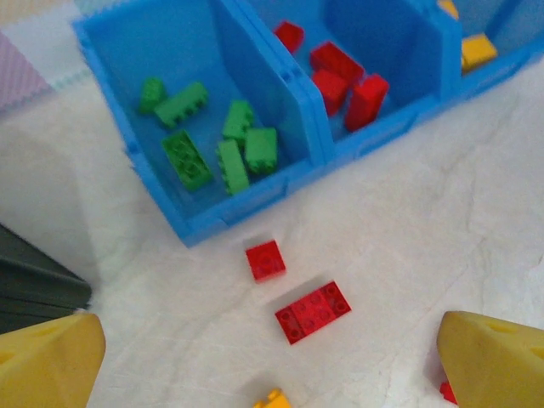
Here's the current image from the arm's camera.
Q: Is the small yellow studded plastic brick at <478, 50> sitting left or right of the fingertips? Reply in plain English.
A: To center on the small yellow studded plastic brick at <478, 50>, the arm must translate right.
Q: How far forward along the gripper's pointing direction does the small yellow studded plastic brick at <478, 50> sit relative to the gripper's fingertips? Reply in plain English.
A: To be level with the small yellow studded plastic brick at <478, 50>, the gripper must still advance 358 millimetres.
Q: How much higher or lower than the tool line is the small yellow studded plastic brick at <478, 50>, as seen by the wrist camera? Reply in plain English.
A: The TCP, moving up or down in the tool frame to center on the small yellow studded plastic brick at <478, 50>, needs to go 65 millimetres up.
